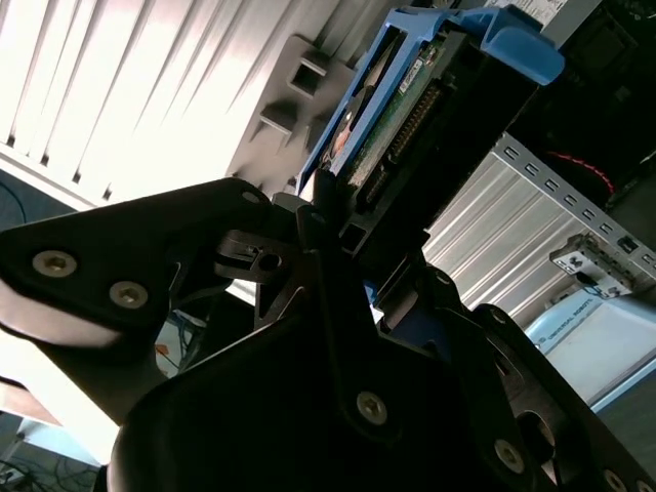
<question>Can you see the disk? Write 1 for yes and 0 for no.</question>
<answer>1</answer>
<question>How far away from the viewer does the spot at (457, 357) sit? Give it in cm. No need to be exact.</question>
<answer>9</answer>
